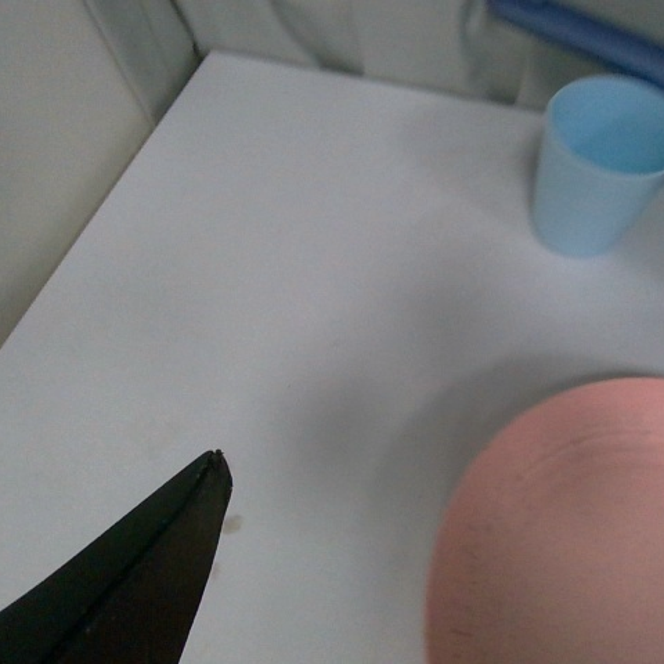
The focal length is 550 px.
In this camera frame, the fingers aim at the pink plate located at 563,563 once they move down.
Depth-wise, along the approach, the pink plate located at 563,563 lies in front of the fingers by 4 inches.
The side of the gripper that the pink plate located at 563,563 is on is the right.
